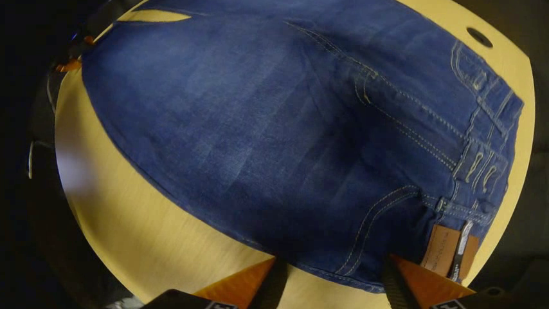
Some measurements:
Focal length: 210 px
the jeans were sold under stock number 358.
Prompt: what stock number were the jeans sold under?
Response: the jeans were sold under stock number 358.

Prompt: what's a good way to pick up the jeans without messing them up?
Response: grab them firmly by the thick waistband and lift slowly so the legs don't bunch up or drag.

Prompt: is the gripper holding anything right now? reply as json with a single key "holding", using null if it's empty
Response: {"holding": null}

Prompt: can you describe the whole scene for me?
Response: a pair of dark blue jeans is laid out on a light wood-coloured tabletop with rounded edges. a brown patch and a dark tag can be seen near the waist, and two orange and black gripper fingers poke in from the bottom. the area around the table is mostly dark.

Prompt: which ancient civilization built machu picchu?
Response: the inca

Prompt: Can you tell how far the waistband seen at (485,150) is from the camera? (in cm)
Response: It's about 10.6 cm away.

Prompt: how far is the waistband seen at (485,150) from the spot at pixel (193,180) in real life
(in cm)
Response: About 24.0 cm.

